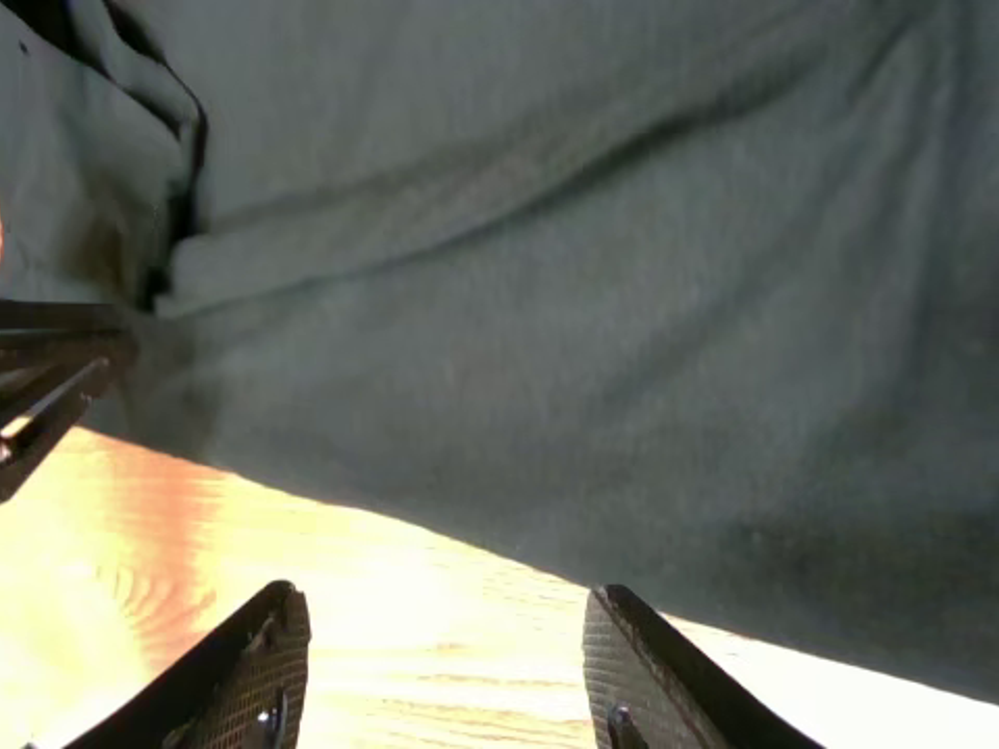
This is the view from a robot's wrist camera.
<question>up or down, gripper frame, gripper line to the black fabric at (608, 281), how far
Measure in meters.</question>
<answer>You need 0.022 m up.</answer>
<question>Left or right: where is the black fabric relative to the jaws?</question>
<answer>The answer is right.</answer>
<question>I need the approach-axis distance from the fingertips to the black fabric. Measure in meters.</question>
<answer>0.089 m ahead.</answer>
